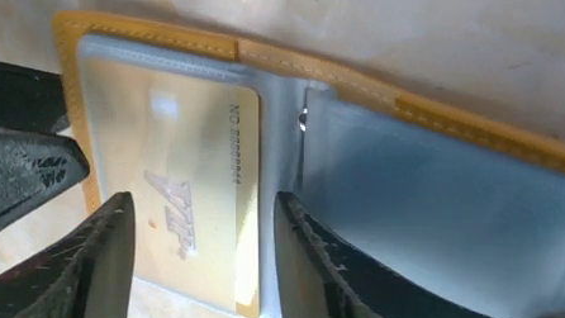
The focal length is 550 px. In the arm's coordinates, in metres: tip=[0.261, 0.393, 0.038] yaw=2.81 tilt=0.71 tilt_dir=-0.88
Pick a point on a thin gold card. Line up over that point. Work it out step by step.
Thin gold card: at (172, 122)
Spot straight below the gripper: (220, 187)
Gap right in the image ≈ -0.014 m
Gap up in the image ≈ 0.017 m
Image right, in the arm's axes = (cos(yaw), sin(yaw)) = (cos(2.81), sin(2.81)) = (-0.946, 0.326)
Image up, in the arm's axes = (-sin(yaw), cos(yaw)) = (-0.326, -0.946)
Move = gap right × image right + gap up × image up = -0.014 × (-0.946, 0.326) + 0.017 × (-0.326, -0.946) = (0.008, -0.021) m
Target = tip + move = (0.261, 0.393) + (0.008, -0.021) = (0.269, 0.372) m
Length of the move = √(0.008² + (-0.021)²) = 0.022 m
Lined up before moving (within 0.02 m)? 0.022 ≥ 0.02, so no
